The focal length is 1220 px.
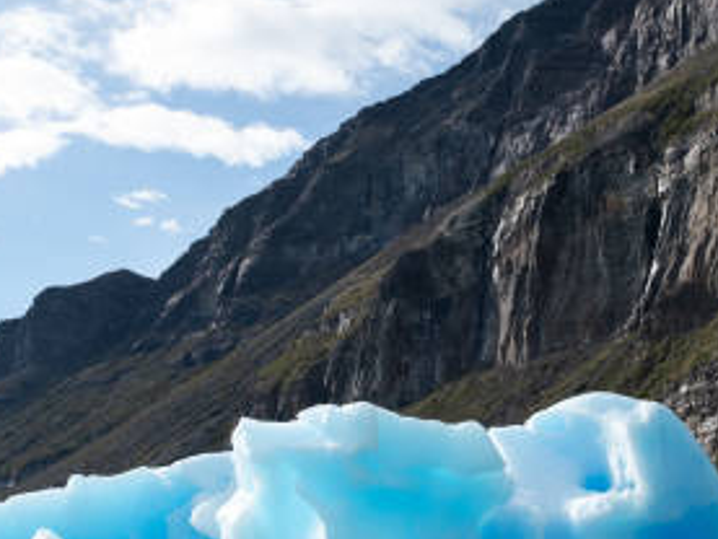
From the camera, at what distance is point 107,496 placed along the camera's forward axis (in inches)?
987

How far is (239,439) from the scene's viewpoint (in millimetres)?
19289

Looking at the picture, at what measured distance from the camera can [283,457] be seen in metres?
18.6

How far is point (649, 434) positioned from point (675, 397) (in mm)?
50043

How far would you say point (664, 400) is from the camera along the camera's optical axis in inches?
2747

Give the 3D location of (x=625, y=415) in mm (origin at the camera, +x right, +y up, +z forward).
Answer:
(4750, -2605, 21280)

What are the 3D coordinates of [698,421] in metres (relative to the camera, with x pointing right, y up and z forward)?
(18.40, -8.21, 64.49)

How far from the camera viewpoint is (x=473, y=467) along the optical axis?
18540 millimetres

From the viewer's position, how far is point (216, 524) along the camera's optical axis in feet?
73.8

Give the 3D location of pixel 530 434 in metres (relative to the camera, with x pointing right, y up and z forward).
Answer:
(3.25, -3.13, 22.88)

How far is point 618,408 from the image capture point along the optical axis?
22.3 meters

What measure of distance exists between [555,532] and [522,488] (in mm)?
1441

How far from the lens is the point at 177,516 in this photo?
81.4 feet

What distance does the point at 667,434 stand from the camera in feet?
67.9
